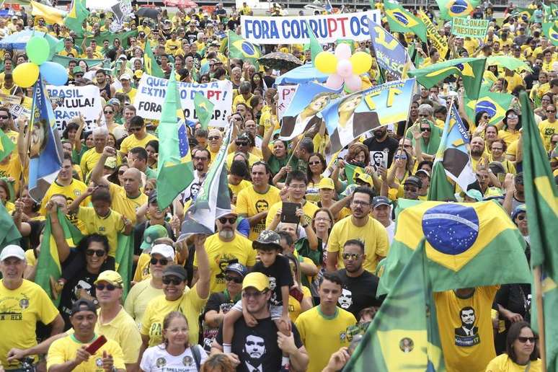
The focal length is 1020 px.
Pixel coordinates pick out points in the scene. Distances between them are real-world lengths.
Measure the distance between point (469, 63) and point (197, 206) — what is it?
519cm

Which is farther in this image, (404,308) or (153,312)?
(153,312)

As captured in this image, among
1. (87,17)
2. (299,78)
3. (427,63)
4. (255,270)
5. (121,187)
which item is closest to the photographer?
(255,270)

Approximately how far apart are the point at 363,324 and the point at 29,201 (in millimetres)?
4134

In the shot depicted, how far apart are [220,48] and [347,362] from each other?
58.5 ft

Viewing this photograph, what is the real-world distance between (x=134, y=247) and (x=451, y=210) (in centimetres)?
300

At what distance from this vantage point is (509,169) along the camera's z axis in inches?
468

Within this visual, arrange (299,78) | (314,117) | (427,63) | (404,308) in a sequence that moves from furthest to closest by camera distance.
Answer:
(427,63), (299,78), (314,117), (404,308)

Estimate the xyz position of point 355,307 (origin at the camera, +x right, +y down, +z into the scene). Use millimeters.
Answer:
(560, 885, 7441)

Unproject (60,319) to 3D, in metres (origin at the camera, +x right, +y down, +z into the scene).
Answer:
(-1.59, 0.97, 7.43)

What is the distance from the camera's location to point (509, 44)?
2447 cm

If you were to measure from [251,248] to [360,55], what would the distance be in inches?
196

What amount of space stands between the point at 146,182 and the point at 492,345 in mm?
4301

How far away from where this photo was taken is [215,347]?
6609 mm

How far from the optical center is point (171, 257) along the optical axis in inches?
296

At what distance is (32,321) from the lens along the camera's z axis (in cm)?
731

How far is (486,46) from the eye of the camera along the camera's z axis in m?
18.1

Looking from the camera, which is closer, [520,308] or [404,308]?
[404,308]

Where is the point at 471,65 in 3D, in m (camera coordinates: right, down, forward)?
(2.19, -1.38, 11.66)

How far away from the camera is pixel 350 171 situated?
10.8 m

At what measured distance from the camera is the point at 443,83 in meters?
18.2

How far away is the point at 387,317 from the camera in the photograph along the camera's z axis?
4.98 meters

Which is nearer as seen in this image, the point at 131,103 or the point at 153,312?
the point at 153,312
